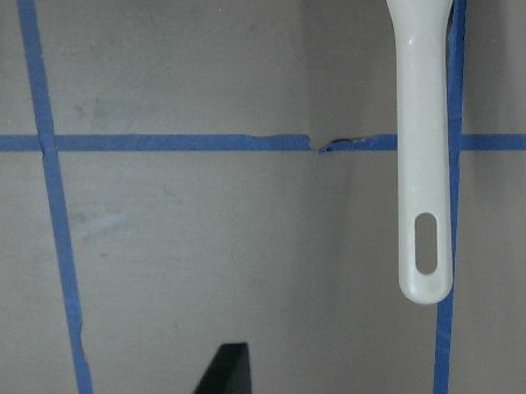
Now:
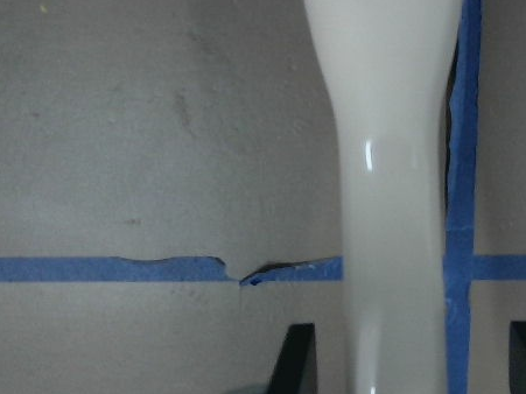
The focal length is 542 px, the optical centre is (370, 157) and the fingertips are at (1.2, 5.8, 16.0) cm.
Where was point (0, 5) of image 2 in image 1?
out of view
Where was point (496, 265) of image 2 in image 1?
[474, 140]
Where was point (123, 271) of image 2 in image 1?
[246, 143]
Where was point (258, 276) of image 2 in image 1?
[330, 146]
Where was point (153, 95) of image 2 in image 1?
[274, 31]
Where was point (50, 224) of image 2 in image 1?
[205, 112]
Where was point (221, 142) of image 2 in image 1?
[312, 61]
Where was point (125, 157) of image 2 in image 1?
[255, 70]
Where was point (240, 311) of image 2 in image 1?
[318, 170]
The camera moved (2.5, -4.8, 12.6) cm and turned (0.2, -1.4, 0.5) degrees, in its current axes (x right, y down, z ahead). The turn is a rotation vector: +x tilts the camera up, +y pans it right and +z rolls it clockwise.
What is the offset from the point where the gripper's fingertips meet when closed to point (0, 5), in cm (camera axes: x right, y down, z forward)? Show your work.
In image 1: out of view, so can't triangulate
Estimated depth ≈ 17.1 cm
Right of the camera = (x − centre x) × depth ÷ focal length = (0 − 370) × 17.1 ÷ 542 = -11.7 cm
Down from the camera = (y − centre y) × depth ÷ focal length = (5 − 157) × 17.1 ÷ 542 = -4.8 cm
Offset = (right, down, depth) − fingertips = (-11.7, -4.8, 17.1) − (1.2, 5.8, 16.0) = (-12.9, -10.6, 1.1) cm
Between the fingers? no
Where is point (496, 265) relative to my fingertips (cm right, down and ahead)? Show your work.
In image 1: (474, 140)
Lens distortion: small
Without the rotation = (474, 140) rotated by (-0.2, 1.4, -0.5) degrees = (488, 141)
Shift in y = 141 − 265 = -124 px
Pixels from centre = 141 − 157 = -16 px
Depth = (focal length × move down − pixels from centre × move ahead) ÷ shift = (542 × (-4.8) − (-16) × 12.6) ÷ (-124) = (-2601.6 − (-201.6)) ÷ (-124) = -2400 ÷ (-124) = 19.4 cm
Right of the camera = (x − centre x) × depth ÷ focal length = (496 − 370) × 19.4 ÷ 542 = 4.5 cm
Down from the camera = (y − centre y) × depth ÷ focal length = (265 − 157) × 19.4 ÷ 542 = 3.9 cm
Offset = (right, down, depth) − fingertips = (4.5, 3.9, 19.4) − (1.2, 5.8, 16.0) = (3.3, -1.9, 3.4) cm
Between the fingers? no
